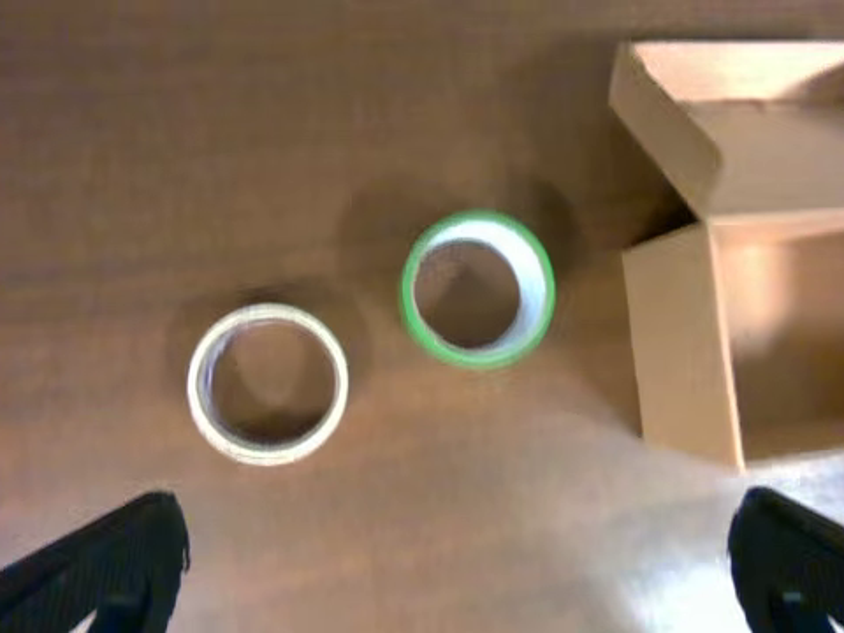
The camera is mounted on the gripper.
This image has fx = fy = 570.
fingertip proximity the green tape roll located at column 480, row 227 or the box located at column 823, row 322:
the green tape roll
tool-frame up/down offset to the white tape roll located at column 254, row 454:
down 14.4 cm
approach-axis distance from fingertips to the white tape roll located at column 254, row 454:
19.0 cm
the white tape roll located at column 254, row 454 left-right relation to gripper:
left
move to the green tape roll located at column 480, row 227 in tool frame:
right 0.9 cm, down 3.2 cm, forward 26.4 cm
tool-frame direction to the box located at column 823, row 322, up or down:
down
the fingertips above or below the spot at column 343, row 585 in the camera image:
above
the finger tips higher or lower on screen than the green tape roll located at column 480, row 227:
lower
